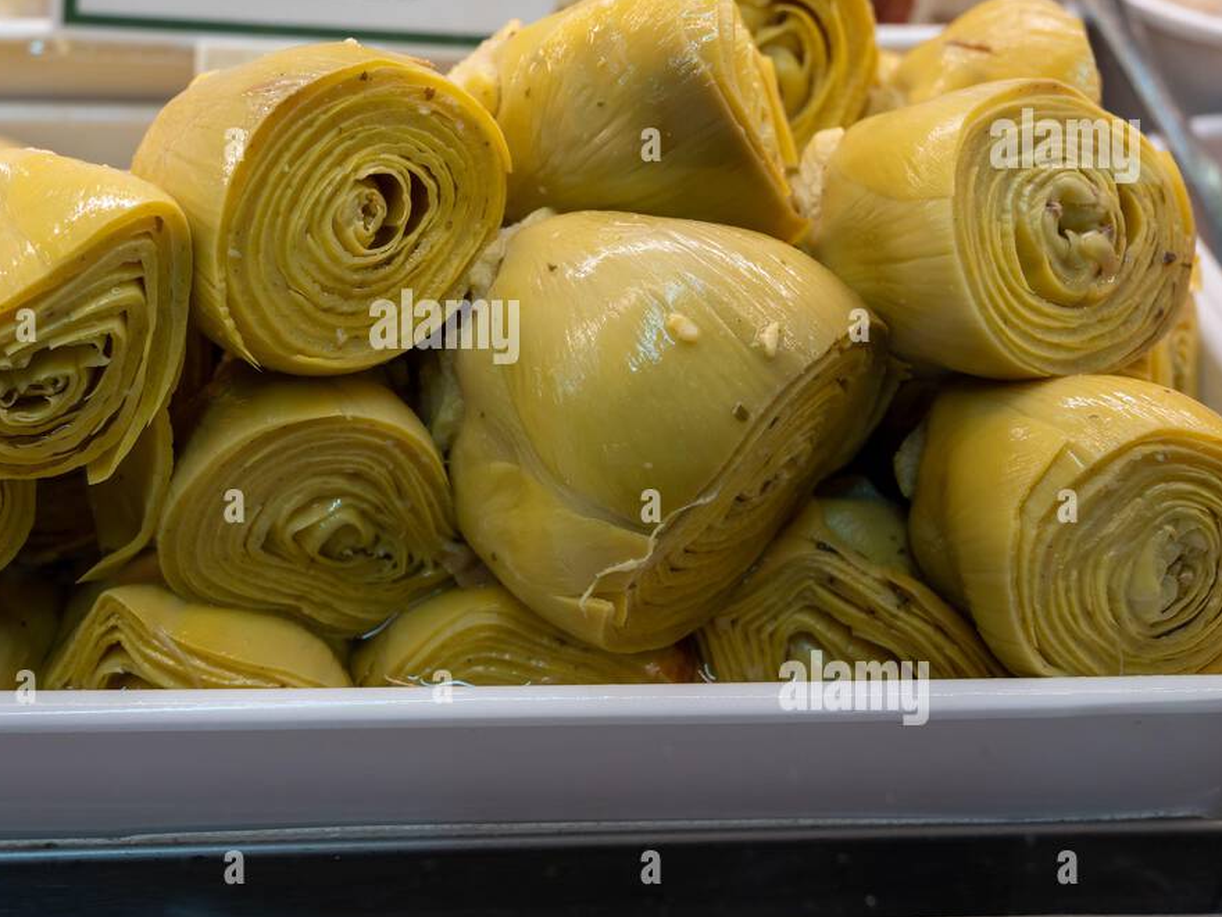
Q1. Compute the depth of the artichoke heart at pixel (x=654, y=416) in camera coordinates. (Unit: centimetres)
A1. About 34 centimetres.

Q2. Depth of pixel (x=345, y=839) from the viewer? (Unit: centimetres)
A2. About 36 centimetres.

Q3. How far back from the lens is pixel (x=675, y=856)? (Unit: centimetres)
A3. About 36 centimetres.

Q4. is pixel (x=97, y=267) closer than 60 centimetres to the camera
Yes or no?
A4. Yes.

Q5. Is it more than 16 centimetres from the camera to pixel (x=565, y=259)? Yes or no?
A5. Yes.

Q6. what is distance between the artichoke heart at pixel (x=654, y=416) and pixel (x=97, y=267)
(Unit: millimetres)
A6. About 77 millimetres.

